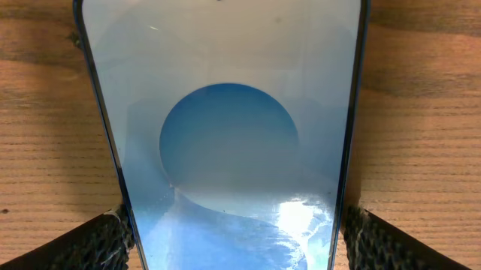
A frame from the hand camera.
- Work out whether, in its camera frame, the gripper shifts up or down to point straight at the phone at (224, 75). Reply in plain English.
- Shift up.
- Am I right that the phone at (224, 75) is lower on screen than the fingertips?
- No.
